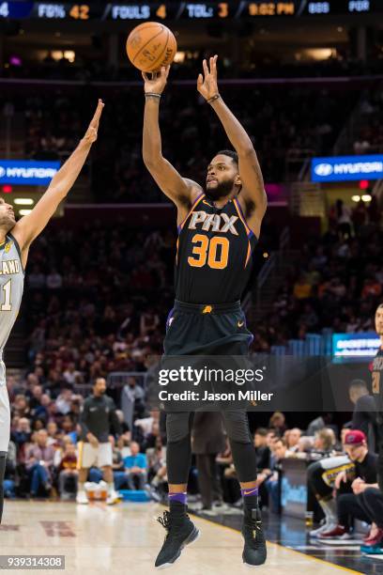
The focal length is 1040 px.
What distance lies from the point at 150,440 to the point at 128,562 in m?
9.70

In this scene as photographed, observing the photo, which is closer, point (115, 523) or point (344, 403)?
point (115, 523)

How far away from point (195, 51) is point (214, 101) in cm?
3295

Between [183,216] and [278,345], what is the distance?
16773mm

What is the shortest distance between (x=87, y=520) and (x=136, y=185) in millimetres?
18917

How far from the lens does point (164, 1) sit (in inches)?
1312

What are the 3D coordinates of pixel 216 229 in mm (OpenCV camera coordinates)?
(167, -387, 6945)

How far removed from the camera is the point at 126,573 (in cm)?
909

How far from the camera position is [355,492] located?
1155cm

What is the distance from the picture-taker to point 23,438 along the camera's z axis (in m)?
19.2

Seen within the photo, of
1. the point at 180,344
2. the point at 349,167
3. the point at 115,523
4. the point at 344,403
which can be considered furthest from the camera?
the point at 349,167

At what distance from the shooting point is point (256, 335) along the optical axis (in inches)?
973

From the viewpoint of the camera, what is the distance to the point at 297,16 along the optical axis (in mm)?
33125

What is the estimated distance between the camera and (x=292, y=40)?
129 ft

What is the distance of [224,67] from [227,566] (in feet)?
89.7

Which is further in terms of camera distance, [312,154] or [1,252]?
[312,154]

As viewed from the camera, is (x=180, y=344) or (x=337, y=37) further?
(x=337, y=37)

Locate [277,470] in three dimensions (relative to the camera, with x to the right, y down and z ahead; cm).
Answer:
(129, 273, 1550)

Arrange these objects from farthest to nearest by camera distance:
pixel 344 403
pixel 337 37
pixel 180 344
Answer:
1. pixel 337 37
2. pixel 344 403
3. pixel 180 344

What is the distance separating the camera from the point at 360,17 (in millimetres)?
34656

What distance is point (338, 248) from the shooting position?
27234 mm

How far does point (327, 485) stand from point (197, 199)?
675cm

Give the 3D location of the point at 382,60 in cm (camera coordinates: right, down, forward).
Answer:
(626, -742, 3391)
